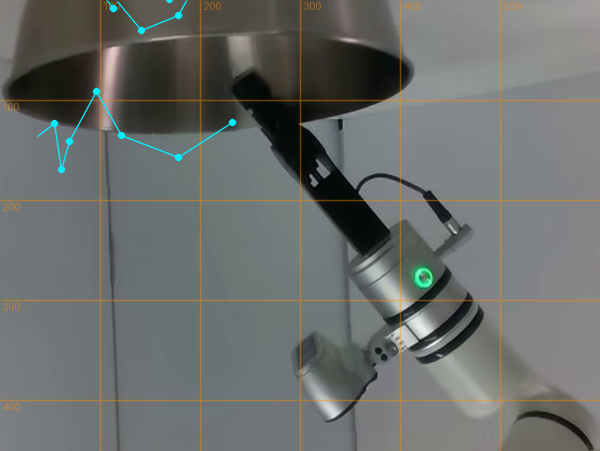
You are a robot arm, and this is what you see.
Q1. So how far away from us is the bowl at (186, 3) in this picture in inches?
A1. 12.7

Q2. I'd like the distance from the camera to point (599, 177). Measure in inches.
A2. 32.8

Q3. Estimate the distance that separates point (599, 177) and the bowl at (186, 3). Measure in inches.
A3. 24.9

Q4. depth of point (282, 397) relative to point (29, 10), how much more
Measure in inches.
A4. 21.6

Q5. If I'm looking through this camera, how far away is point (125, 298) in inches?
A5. 29.4

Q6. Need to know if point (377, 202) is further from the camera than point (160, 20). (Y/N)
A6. Y

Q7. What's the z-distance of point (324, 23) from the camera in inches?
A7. 13.3

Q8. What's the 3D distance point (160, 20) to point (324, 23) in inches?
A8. 2.8

